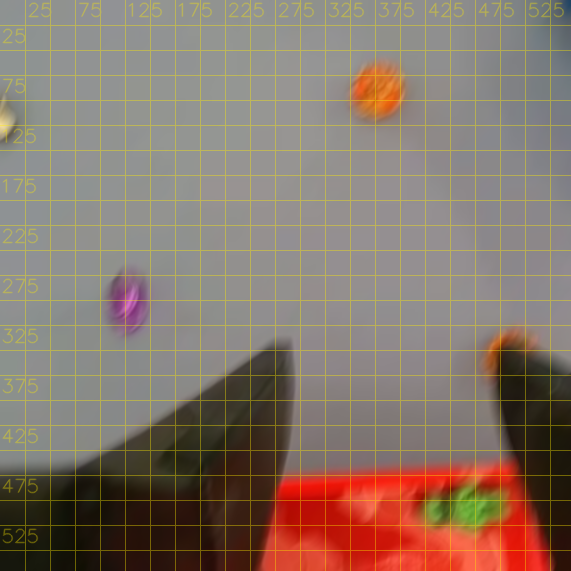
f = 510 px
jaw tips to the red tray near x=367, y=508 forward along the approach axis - 0.068 metres
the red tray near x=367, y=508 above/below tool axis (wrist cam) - down by 0.103 metres
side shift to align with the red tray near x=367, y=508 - left by 0.003 metres
